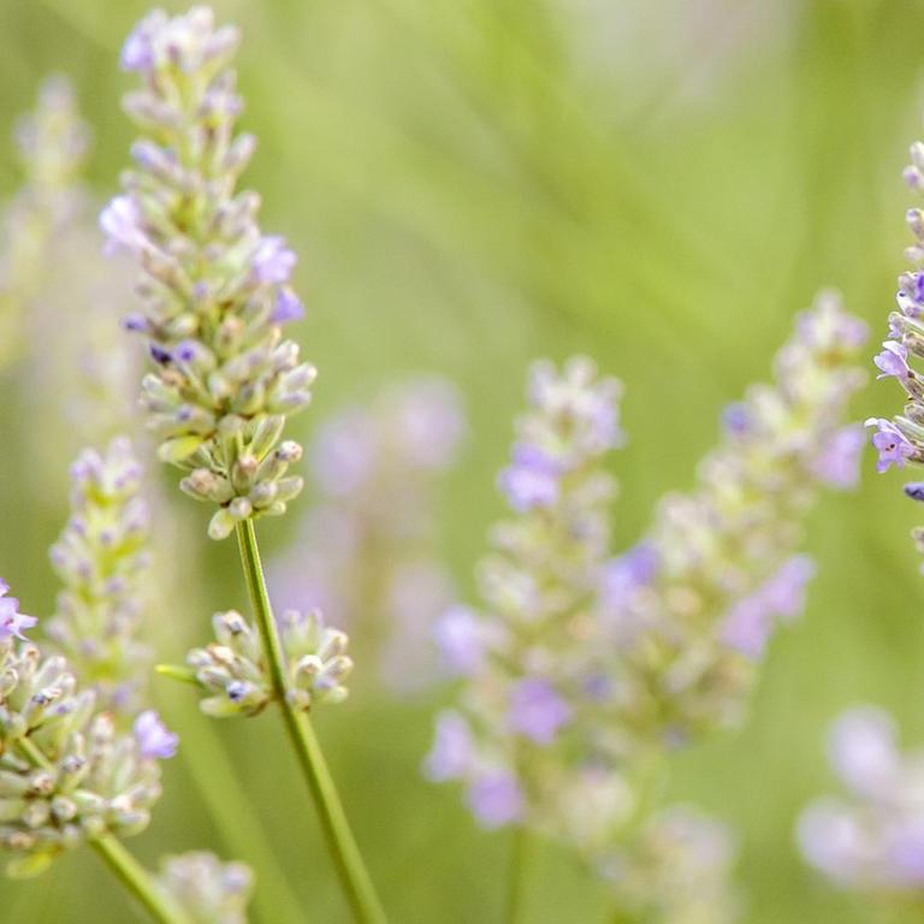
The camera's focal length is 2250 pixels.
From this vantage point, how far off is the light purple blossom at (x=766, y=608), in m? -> 0.226 m, roughly.
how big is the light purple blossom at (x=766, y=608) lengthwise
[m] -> It measures roughly 0.012 m.
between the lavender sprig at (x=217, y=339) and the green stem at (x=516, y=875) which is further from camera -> The green stem is further away.
